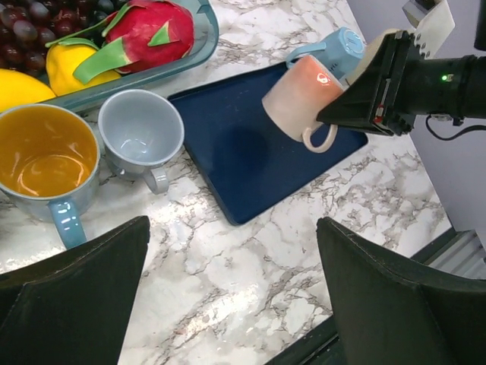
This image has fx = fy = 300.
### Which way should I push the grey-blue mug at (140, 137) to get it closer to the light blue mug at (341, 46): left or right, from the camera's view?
right

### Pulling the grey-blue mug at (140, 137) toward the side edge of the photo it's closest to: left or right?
left

